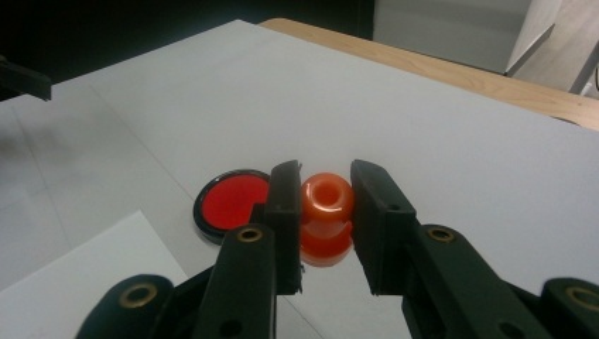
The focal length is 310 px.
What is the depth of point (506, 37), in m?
1.39
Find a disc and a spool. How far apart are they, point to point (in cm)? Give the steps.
Disc: pixel (232, 204), depth ~ 23.5 cm
Spool: pixel (325, 215), depth ~ 9.4 cm
Offset in the image plane ~ 6.0 cm
Depth offset = 23.5 - 9.4 = 14.1 cm
Distance = sqrt(offset in the image plane**2 + depth offset**2) = sqrt(6.0**2 + 14.1**2) = 15.3 cm
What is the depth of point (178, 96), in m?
0.39
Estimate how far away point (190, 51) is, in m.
0.50
